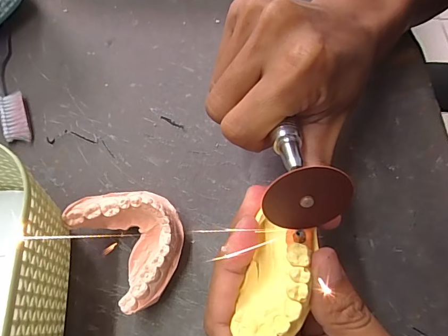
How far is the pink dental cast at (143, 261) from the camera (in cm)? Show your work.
Endpoints: (84, 197), (153, 304)
True size ≈ 7.5 cm
Apparent size = √((153 - 84)² + (304 - 197)²) = 127 px
Focal length ≈ 360 px
Distance = focal length · true size / apparent size = 360 · 7.5 / 127 = 21.3 cm
